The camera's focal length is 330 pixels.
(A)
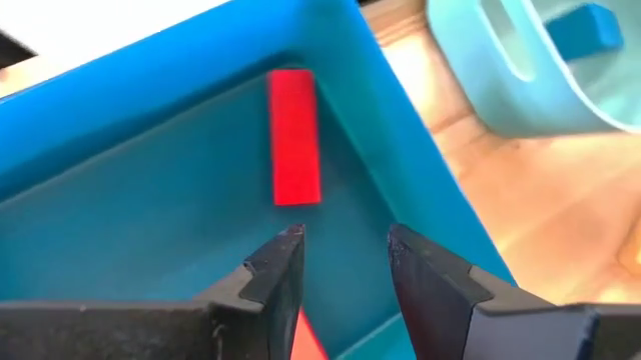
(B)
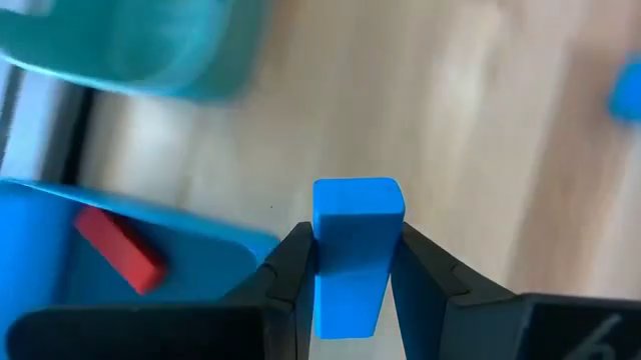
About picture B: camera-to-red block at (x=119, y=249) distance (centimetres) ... 23.0
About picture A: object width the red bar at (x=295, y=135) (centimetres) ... 2.6
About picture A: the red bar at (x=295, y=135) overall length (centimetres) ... 7.6
